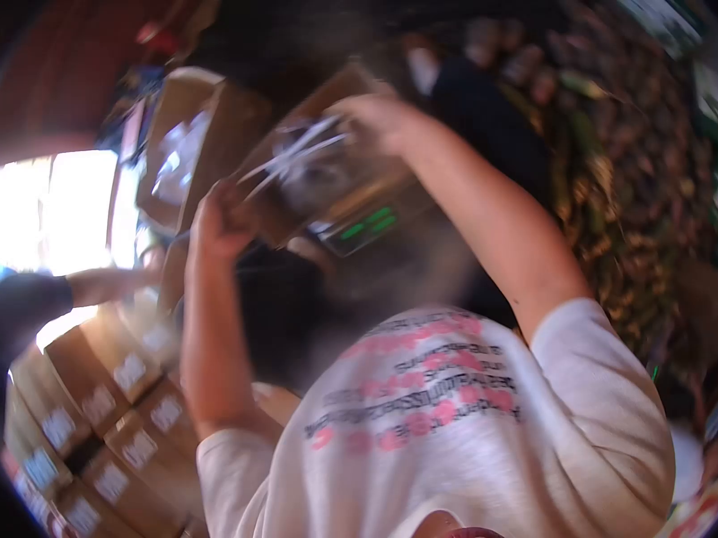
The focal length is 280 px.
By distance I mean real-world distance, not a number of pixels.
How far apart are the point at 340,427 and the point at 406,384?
0.072 metres

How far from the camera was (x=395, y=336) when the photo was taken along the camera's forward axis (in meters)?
0.297

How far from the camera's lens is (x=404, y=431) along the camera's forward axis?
0.633ft

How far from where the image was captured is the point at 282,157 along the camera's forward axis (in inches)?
12.96

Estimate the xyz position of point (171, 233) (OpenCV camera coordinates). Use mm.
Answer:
(-432, -79, 525)

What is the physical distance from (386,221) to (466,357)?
0.457m

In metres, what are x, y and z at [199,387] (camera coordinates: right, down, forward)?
(-0.182, 0.133, 0.254)

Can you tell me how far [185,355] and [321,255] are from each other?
42.5 cm

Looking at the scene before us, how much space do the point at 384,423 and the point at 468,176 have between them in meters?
0.230

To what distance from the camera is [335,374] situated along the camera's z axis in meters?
0.265

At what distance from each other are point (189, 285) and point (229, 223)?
0.295 feet

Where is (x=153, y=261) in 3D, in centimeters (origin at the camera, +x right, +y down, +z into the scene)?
(-69.2, -2.5, 74.1)

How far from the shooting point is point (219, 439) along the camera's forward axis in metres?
0.222

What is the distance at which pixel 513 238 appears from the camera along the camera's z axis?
21.4 cm

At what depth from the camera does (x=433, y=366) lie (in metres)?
0.234

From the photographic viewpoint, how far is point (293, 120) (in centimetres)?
32.9

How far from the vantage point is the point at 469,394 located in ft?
0.609
